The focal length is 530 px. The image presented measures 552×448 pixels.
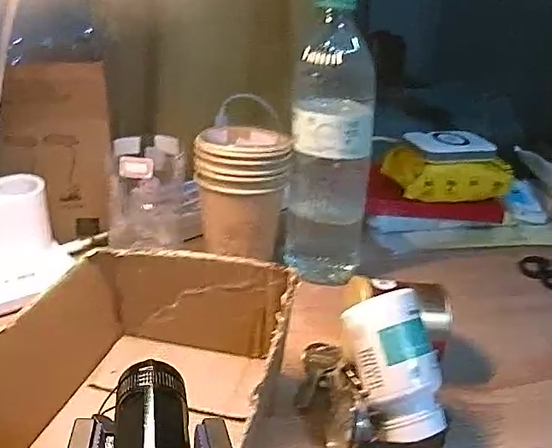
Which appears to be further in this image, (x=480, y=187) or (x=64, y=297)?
(x=480, y=187)

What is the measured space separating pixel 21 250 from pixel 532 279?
1.514ft

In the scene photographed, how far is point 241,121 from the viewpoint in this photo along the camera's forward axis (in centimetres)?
54.0

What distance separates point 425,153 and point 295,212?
0.176 metres

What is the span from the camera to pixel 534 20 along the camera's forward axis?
2.300ft

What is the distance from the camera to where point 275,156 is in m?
0.377

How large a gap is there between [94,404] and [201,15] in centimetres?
38.6

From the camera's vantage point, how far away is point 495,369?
0.345 metres

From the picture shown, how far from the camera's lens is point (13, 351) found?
22.7cm

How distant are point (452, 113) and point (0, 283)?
0.611 metres

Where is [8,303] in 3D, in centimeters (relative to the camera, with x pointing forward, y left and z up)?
(33.8, 18.9, -5.5)

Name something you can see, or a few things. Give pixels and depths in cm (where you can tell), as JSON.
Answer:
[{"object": "lit white desk lamp", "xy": [2, 258], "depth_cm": 36.7}, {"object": "white medicine bottle", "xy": [395, 361], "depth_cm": 25.1}, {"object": "water bottle", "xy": [331, 139]}]

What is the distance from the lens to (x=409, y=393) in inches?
9.68

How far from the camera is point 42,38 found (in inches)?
17.39

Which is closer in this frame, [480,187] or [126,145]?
[126,145]

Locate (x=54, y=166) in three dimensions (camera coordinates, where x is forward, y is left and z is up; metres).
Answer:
(0.416, 0.184, 0.052)

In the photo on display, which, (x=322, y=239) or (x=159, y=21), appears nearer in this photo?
(x=322, y=239)

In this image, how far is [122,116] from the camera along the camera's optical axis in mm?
527
